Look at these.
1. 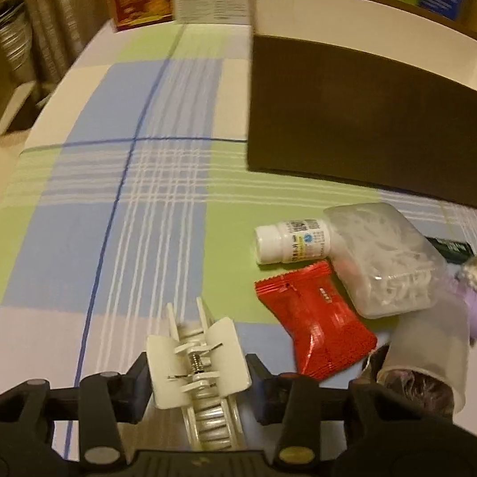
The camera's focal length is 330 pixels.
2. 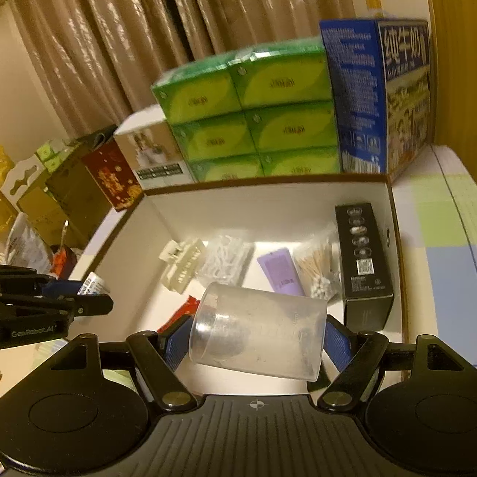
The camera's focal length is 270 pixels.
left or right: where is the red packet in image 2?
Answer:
left
